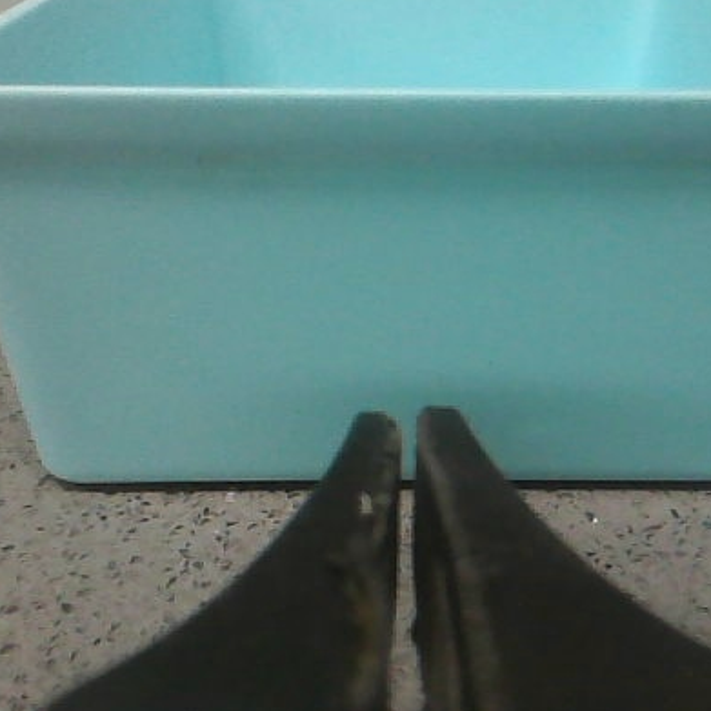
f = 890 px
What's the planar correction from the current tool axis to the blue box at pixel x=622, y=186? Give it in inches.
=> right: 2 in, up: 1 in
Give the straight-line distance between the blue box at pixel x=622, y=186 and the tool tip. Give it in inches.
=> 4 in
